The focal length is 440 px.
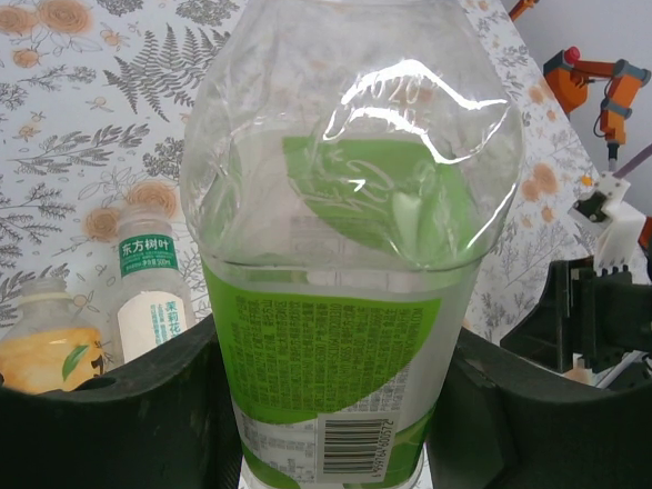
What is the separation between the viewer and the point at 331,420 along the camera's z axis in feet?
0.292

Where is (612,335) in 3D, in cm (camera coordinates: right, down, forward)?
(24.1, 7.6, 36.1)

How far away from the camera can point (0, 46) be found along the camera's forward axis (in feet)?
1.202

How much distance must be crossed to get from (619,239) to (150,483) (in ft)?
1.365

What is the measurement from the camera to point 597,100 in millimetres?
692

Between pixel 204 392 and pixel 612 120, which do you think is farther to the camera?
pixel 612 120

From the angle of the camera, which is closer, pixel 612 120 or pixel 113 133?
pixel 113 133

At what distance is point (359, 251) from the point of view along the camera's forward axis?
6.9cm

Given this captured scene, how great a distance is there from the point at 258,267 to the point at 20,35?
438 mm

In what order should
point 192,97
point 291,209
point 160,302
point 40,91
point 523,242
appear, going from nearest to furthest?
point 291,209
point 160,302
point 40,91
point 192,97
point 523,242

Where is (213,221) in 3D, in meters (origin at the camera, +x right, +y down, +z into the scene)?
(-0.019, -0.004, 0.073)

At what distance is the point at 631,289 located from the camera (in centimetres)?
35.4

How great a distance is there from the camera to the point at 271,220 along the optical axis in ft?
0.230

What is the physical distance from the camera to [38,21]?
0.385 m

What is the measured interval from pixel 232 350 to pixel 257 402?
1.4 centimetres

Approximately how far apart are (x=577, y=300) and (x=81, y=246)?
0.419 metres

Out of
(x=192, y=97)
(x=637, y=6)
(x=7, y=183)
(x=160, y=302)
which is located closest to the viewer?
(x=160, y=302)

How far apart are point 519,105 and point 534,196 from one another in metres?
0.144

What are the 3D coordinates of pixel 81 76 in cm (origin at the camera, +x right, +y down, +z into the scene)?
(-21.8, -15.0, 38.6)

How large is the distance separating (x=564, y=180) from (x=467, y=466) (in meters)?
0.634

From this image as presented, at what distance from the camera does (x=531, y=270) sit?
536 mm

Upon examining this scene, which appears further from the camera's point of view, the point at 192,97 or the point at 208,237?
the point at 192,97

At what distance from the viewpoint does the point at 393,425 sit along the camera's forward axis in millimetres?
91
